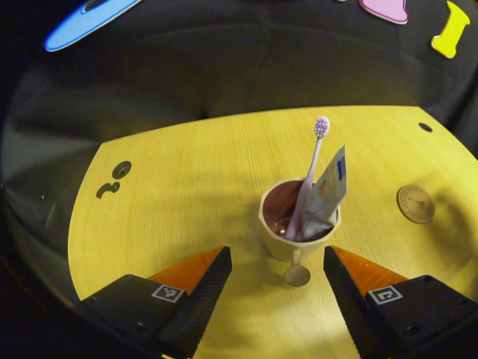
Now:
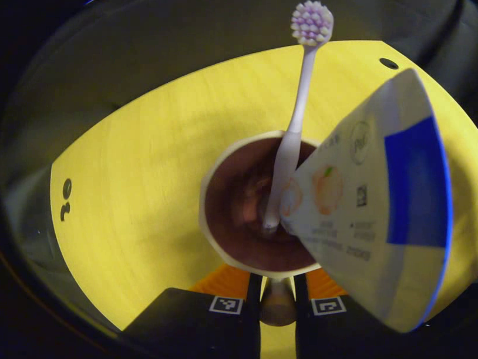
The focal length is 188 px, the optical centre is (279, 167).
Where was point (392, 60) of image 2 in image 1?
[427, 124]
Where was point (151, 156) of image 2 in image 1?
[252, 165]
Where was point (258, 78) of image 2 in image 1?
[340, 128]
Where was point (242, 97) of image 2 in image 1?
[331, 139]
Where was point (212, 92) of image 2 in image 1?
[306, 130]
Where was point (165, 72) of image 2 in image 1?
[269, 103]
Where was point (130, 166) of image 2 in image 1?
[226, 168]
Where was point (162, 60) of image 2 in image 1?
[272, 92]
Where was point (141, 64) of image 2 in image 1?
[257, 87]
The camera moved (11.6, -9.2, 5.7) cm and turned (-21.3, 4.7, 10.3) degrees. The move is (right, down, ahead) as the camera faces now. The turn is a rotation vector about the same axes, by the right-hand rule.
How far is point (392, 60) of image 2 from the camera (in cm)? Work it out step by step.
Match in image 1: (427, 124)
Lens distortion: too large to triangulate
Depth ~ 37.5 cm
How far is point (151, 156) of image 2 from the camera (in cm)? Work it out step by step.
Match in image 1: (252, 165)
Lens distortion: too large to triangulate
Depth ~ 24.4 cm
